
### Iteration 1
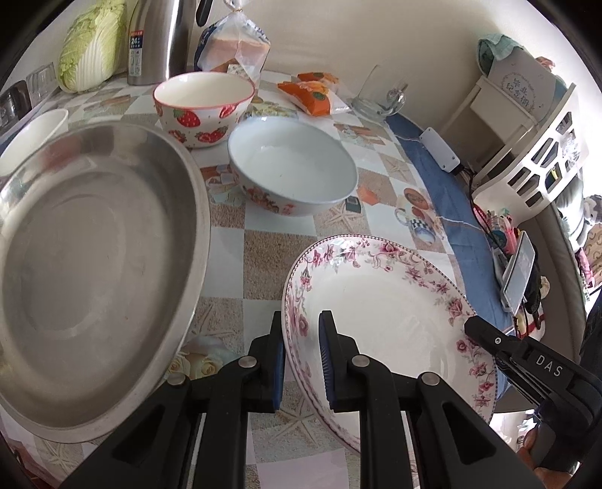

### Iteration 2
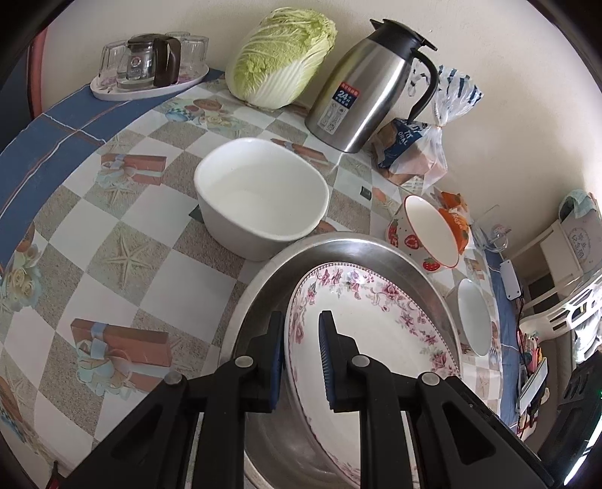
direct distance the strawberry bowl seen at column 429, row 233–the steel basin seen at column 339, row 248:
215 mm
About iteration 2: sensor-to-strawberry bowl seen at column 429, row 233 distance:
313 mm
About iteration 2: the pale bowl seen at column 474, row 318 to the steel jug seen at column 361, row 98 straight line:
391 mm
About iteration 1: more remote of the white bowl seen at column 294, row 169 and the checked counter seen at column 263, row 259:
The white bowl
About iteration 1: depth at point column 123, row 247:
121 mm
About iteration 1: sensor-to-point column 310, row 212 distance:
171 mm
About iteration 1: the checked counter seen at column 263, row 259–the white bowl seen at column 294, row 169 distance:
96 mm
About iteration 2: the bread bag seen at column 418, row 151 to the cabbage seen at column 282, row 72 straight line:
257 mm
